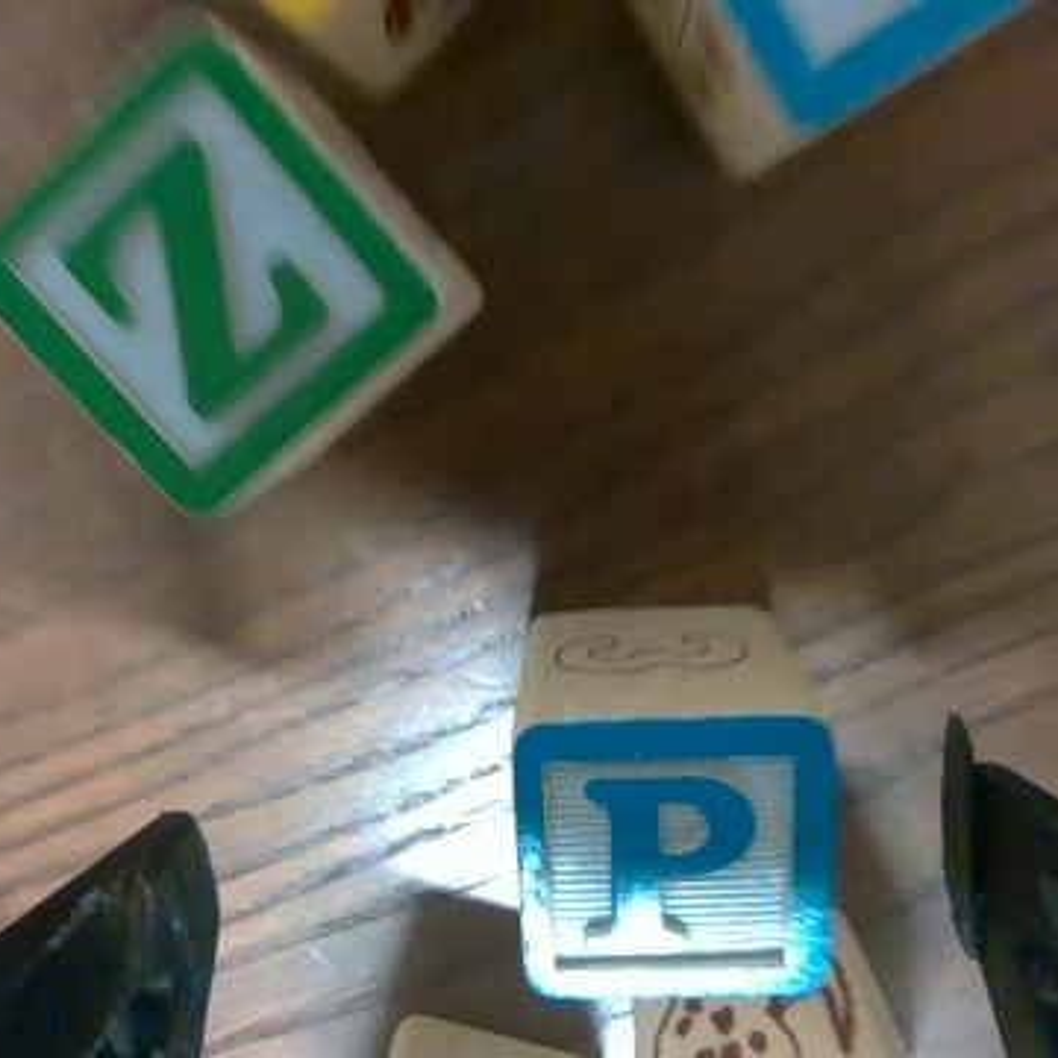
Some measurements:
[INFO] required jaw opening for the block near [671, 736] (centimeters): 3
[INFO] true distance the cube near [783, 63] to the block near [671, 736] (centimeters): 6
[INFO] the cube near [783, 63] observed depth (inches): 3
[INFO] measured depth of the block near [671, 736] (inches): 3
